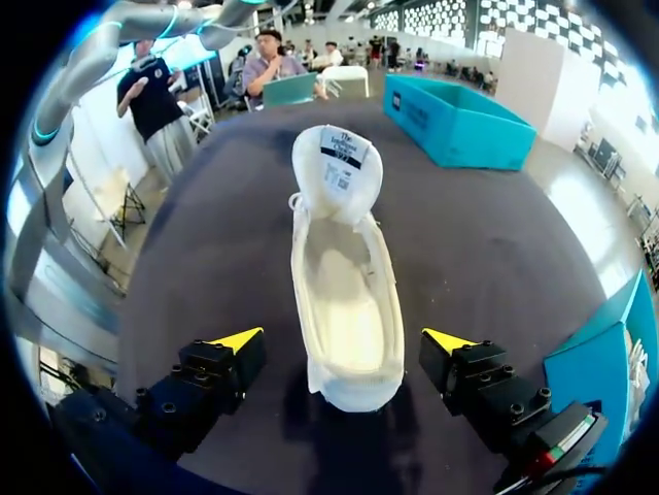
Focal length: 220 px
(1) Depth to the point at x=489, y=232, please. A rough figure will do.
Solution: Roughly 12in
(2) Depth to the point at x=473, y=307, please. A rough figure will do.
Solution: Roughly 9in
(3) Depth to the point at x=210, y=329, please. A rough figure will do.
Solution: Roughly 9in
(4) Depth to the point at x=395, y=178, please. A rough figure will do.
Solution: Roughly 15in
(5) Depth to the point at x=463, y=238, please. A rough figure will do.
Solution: Roughly 11in
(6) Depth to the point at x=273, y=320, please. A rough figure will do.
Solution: Roughly 9in
